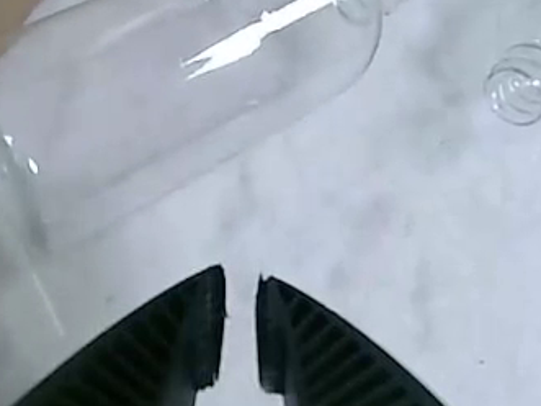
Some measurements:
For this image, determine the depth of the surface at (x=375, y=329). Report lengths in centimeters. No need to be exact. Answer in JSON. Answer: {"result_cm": 19}
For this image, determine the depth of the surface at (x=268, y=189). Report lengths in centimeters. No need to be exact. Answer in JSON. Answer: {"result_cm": 19}
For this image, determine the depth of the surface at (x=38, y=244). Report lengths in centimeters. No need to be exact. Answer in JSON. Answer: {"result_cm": 16}
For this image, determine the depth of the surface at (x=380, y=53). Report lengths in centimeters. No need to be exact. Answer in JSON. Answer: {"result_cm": 22}
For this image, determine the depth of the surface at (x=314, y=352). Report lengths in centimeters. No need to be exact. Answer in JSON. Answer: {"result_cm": 12}
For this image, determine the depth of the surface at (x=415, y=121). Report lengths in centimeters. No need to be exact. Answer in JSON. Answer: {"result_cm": 21}
